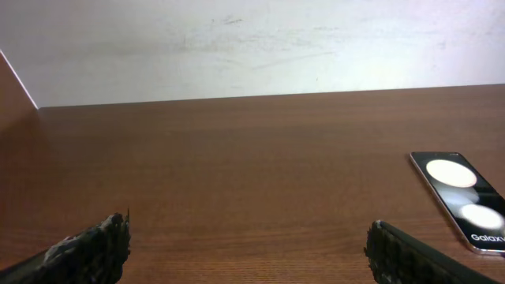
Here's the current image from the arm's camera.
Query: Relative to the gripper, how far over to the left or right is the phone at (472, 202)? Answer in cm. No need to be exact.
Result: Right: 26 cm.
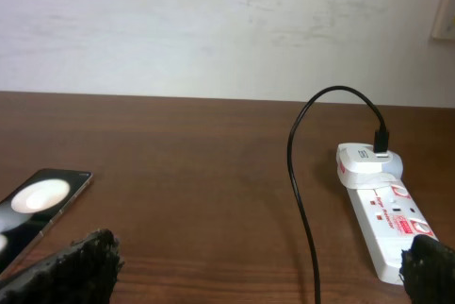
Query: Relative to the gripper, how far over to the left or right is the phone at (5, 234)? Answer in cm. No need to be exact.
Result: Left: 26 cm.
